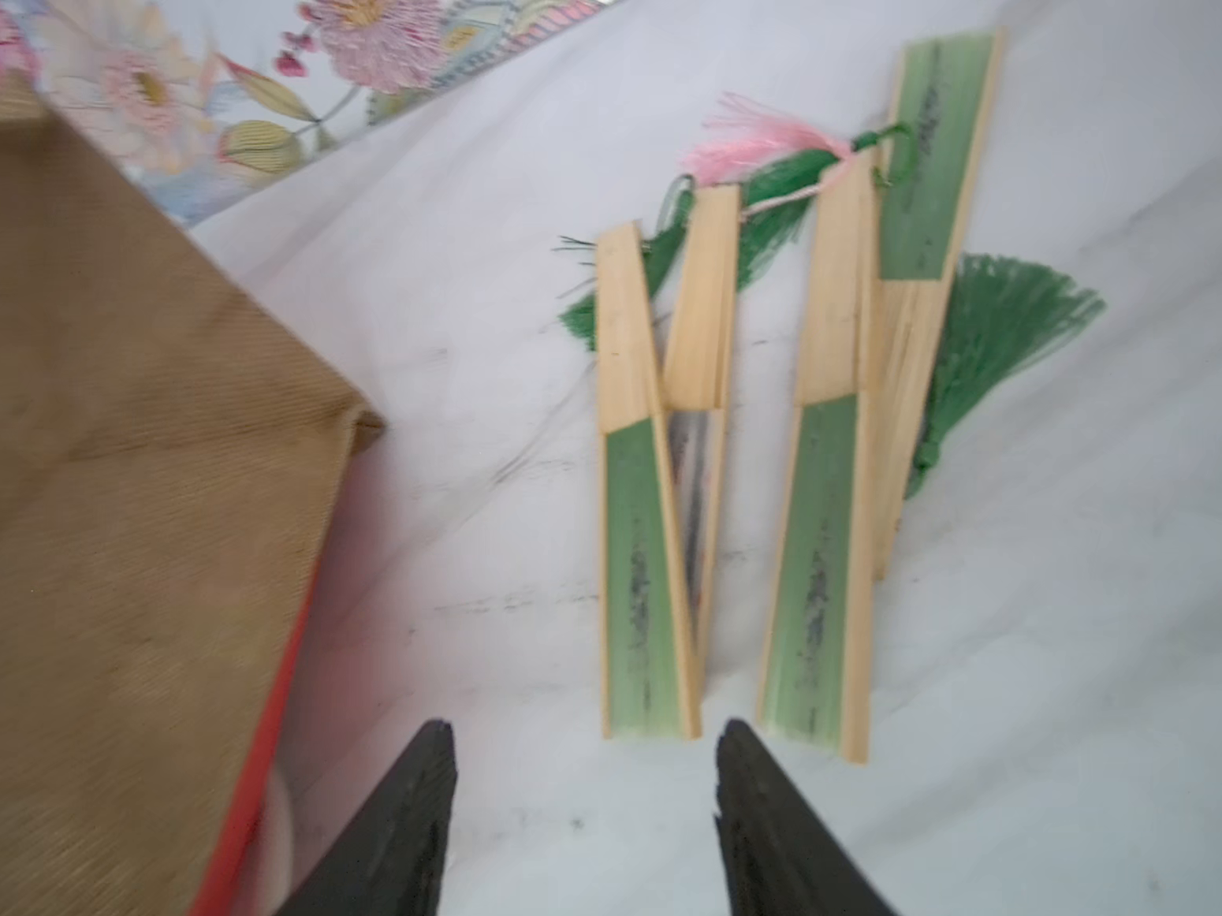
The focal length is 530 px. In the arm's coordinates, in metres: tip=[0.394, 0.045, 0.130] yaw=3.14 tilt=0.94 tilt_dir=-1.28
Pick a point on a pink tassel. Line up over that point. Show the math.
Pink tassel: at (774, 135)
Going straight down, the gripper lands at: (677, 738)
Error right in the image ≈ 0.060 m
Error up in the image ≈ 0.242 m
Image right, in the arm's axes = (cos(yaw), sin(yaw)) = (cos(3.14), sin(3.14)) = (-1.000, 0.002)
Image up, in the arm's axes = (-sin(yaw), cos(yaw)) = (-0.002, -1.000)
Move = error right × image right + error up × image up = 0.060 × (-1.000, 0.002) + 0.242 × (-0.002, -1.000) = (-0.060, -0.242) m
Target = tip + move = (0.394, 0.045) + (-0.060, -0.242) = (0.334, -0.197) m
Distance to move = √((-0.060)² + (-0.242)²) = 0.249 m
Lined up before moving (within 0.02 m)? 0.249 ≥ 0.02, so no
